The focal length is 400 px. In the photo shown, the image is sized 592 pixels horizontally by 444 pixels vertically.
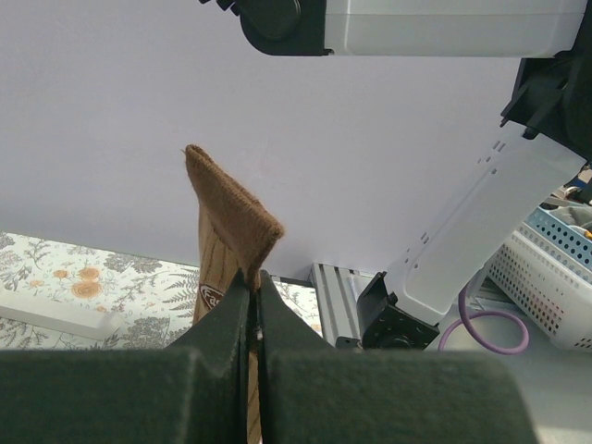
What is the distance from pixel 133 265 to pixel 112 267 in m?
0.034

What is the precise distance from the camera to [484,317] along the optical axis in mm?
733

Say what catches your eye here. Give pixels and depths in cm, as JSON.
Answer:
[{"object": "plain tan ribbed sock", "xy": [232, 217], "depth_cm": 12.9}]

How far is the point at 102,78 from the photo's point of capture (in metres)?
0.612

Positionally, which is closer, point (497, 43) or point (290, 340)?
point (290, 340)

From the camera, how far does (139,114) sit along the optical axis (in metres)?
0.637

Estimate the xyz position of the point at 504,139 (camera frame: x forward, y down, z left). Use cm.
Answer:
(35.8, -7.1, -17.8)

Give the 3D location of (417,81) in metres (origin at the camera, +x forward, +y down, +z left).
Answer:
(0.649, -0.222, -0.190)

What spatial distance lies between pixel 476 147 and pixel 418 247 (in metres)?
0.379

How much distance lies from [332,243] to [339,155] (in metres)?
0.168

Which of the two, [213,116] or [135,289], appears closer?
[135,289]

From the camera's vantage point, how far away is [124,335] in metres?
0.481

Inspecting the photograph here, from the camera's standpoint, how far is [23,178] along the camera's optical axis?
2.179 ft

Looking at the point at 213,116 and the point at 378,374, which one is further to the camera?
the point at 213,116

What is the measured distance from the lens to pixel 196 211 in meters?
0.710

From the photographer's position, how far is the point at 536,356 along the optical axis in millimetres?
665

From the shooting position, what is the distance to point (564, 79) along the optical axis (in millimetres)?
324

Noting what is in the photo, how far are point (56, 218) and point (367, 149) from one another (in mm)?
574
